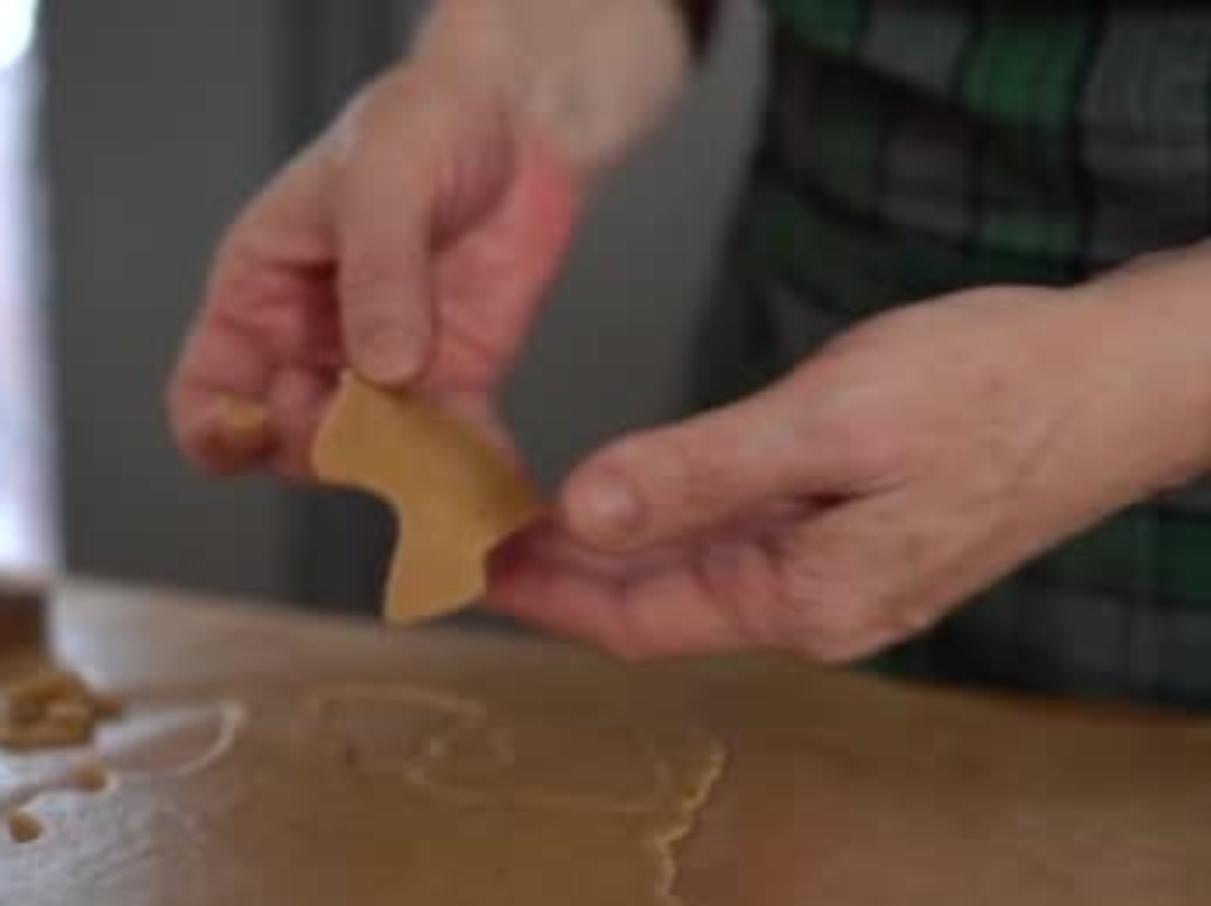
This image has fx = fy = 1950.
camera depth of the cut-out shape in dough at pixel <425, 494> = 40.7 cm.
